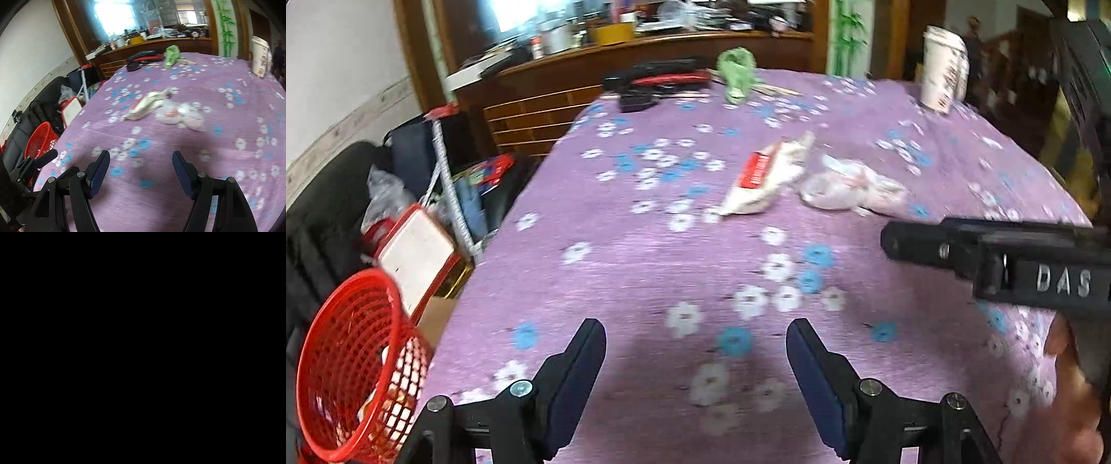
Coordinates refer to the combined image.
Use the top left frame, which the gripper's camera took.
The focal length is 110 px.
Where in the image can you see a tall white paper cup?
(259, 56)

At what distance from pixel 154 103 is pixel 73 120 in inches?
11.24

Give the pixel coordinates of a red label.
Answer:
(138, 102)

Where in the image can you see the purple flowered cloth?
[178, 143]

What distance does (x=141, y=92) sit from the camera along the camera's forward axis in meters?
0.333

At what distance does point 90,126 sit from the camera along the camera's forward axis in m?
0.284

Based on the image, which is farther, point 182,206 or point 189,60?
point 189,60

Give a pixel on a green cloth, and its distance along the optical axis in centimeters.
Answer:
(171, 56), 43.3 centimeters

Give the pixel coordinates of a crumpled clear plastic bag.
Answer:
[178, 114]

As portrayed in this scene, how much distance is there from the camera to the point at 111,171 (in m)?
0.177

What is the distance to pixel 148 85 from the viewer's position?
35.0 cm

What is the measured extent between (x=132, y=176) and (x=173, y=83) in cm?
28.0

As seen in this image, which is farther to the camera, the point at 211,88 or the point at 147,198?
the point at 211,88

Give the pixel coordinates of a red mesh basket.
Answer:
(41, 141)

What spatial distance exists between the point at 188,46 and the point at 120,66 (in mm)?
610

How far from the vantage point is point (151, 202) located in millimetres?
124

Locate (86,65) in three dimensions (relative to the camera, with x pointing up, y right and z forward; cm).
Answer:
(58.7, -63.7, 104.7)

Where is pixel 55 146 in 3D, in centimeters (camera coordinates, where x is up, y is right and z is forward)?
(-9.3, -28.7, 26.6)

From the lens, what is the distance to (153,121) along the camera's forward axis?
0.236 meters

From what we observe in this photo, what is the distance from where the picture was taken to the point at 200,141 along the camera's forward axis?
17.3 centimetres

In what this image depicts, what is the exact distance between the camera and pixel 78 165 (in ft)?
0.658

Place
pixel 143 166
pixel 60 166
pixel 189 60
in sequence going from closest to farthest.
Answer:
pixel 143 166 → pixel 60 166 → pixel 189 60

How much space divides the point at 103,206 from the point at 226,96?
37.1 centimetres
